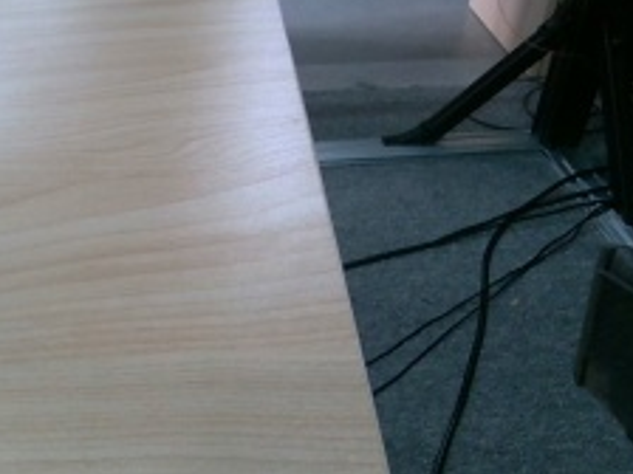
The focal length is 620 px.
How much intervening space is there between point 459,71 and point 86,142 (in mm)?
1711

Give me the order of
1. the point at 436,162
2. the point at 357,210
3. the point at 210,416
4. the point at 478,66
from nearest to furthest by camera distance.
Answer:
the point at 210,416 → the point at 357,210 → the point at 436,162 → the point at 478,66

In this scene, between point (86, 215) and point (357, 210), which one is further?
point (357, 210)

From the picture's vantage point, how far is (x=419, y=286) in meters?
1.149

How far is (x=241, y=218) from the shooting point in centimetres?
20.6

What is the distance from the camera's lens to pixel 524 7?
1812 millimetres

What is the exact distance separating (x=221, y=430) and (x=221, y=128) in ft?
0.464

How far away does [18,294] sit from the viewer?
0.176 m

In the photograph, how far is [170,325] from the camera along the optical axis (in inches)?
6.65

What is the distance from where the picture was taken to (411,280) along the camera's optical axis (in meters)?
1.157

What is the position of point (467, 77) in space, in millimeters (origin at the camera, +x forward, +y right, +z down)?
(1791, 414, -447)

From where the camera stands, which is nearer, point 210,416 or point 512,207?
point 210,416

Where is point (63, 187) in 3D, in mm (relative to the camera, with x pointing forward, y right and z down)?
(219, -94, -18)

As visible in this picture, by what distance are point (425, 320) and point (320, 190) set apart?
2.943 ft

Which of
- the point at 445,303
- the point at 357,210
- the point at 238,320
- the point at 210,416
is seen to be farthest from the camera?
the point at 357,210

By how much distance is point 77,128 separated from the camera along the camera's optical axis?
251 mm

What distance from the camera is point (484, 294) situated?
112.9 centimetres

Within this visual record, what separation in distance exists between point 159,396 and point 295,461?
3.8 centimetres

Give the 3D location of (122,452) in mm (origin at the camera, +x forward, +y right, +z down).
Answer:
(139, -45, 51)

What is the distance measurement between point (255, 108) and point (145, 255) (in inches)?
3.93

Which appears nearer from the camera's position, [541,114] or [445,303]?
[445,303]

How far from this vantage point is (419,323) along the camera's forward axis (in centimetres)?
107.7

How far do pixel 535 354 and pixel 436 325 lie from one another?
6.05 inches
